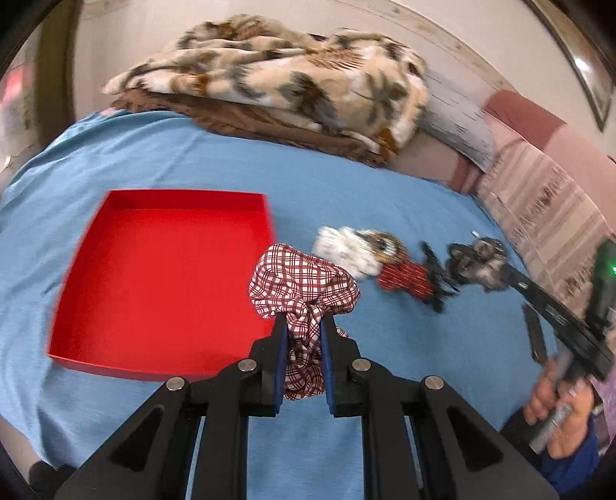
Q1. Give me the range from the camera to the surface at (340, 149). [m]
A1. It's roughly 0.560 metres from the lens.

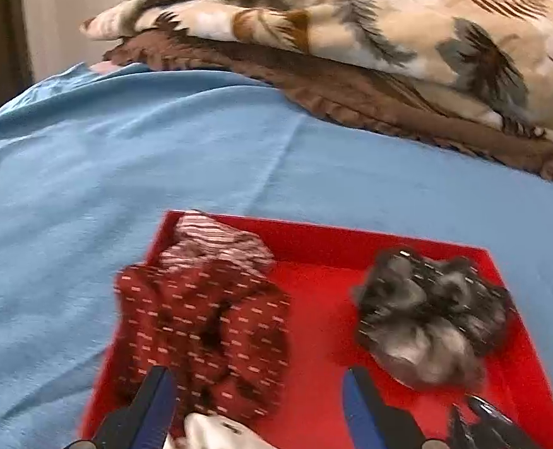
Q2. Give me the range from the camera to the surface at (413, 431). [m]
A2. It's roughly 0.076 metres from the lens.

